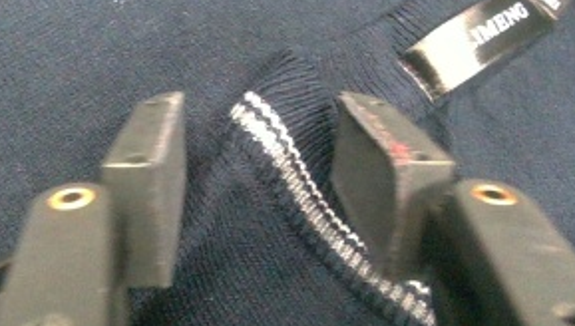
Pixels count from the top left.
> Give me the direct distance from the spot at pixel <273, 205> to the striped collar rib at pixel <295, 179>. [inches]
0.3
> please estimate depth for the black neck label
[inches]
5.3
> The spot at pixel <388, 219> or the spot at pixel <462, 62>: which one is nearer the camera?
spot at pixel <388, 219>
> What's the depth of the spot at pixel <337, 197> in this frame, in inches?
3.9
